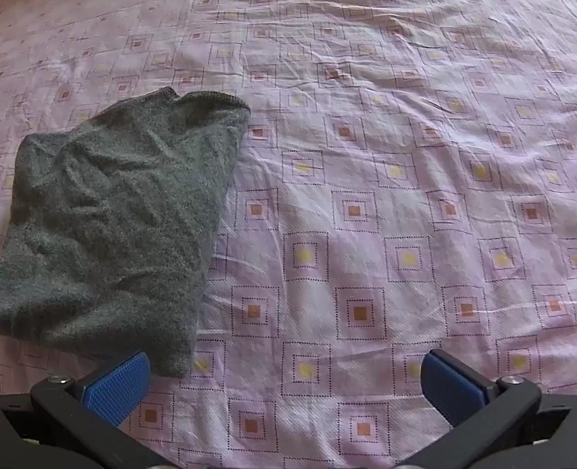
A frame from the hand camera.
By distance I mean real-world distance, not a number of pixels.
Prompt: How far is it from the point at <212, 281> over to the point at <543, 376>?
Response: Approximately 0.268 metres

Prompt: Camera distance of the point at <365, 362>?
Response: Approximately 0.287 metres

Prompt: How much distance lies between the point at <329, 257> and the point at <365, 362>, point to point?
Response: Approximately 0.085 metres

Prompt: Which object has the greater depth, the point at <382, 196> or the point at <295, 10>?
Response: The point at <295, 10>

Prompt: Check which of the point at <147, 271> and the point at <329, 257> is farther from the camera.
Response: The point at <329, 257>

Prompt: From the viewpoint of this shot, is the point at <212, 281> under 0.1 metres away? True or false?
Response: False

